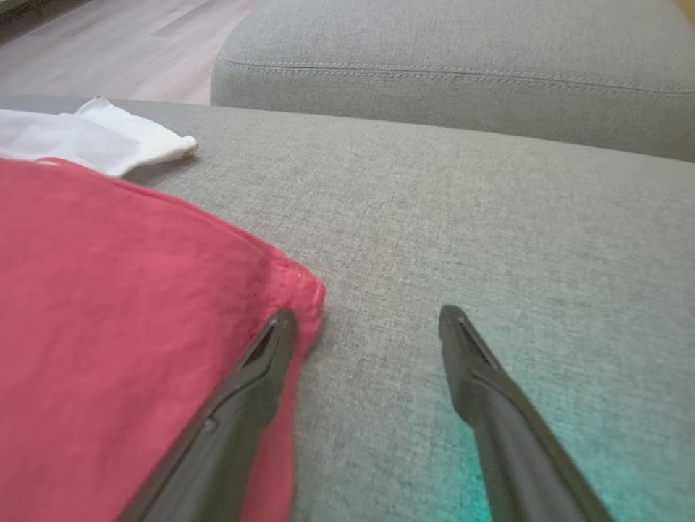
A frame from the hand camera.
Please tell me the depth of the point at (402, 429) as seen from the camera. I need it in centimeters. Roughly 9.1 cm from the viewpoint.
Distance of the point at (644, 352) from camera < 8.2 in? Yes.
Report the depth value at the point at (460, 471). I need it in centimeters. The point at (460, 471) sits about 8.4 cm away.
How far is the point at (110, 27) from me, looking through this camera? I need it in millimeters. Roughly 1583 mm.
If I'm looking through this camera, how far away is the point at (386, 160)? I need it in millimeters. I'd estimate 186 mm.
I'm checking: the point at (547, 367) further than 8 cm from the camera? Yes.
